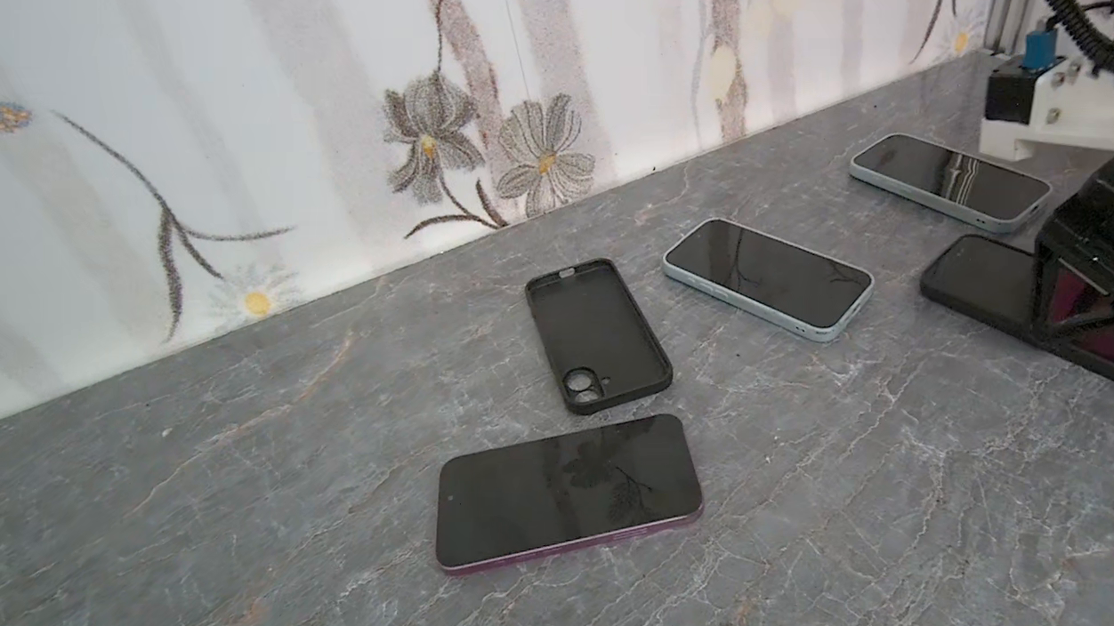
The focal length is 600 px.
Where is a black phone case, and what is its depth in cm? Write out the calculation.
Position in the image: (597, 336)
Edges: (545, 352), (645, 319)
Apparent size = √((645 − 545)² + (352 − 319)²) = 105 px
Physical size ≈ 7.5 cm
Depth = focal length × physical size ÷ apparent size = 600 × 7.5 ÷ 105 = 42.9 cm
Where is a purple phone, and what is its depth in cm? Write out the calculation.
Position in the image: (585, 487)
Edges: (437, 520), (692, 464)
Apparent size = √((692 − 437)² + (520 − 464)²) = 261 px
Physical size ≈ 14.5 cm
Depth = focal length × physical size ÷ apparent size = 600 × 14.5 ÷ 261 = 33.3 cm
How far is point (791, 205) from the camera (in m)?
0.52
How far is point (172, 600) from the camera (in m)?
0.33
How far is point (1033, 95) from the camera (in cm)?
33.6
